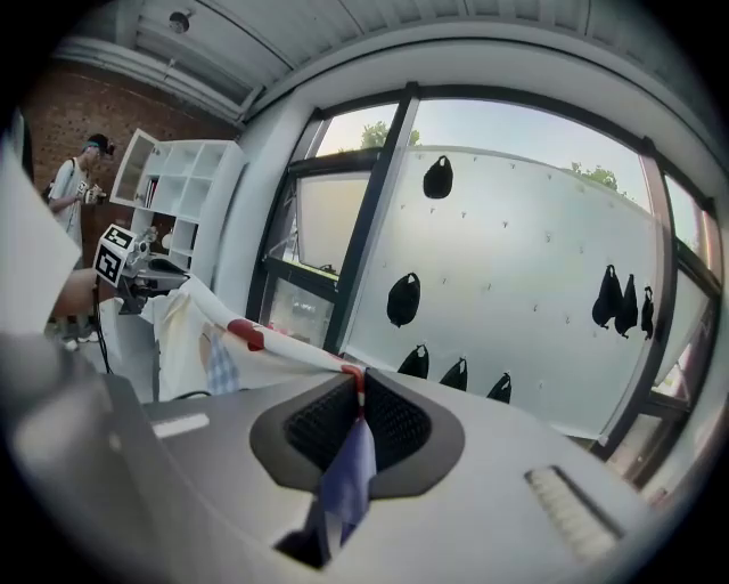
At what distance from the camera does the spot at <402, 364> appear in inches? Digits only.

30.7

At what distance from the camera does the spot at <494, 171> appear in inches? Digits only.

24.7

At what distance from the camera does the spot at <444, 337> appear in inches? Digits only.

28.2

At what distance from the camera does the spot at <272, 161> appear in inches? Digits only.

43.6

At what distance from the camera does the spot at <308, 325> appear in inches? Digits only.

46.8

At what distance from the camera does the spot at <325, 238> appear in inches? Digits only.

44.5

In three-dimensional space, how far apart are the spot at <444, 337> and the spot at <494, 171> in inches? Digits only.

32.7

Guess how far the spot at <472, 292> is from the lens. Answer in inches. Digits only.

26.6

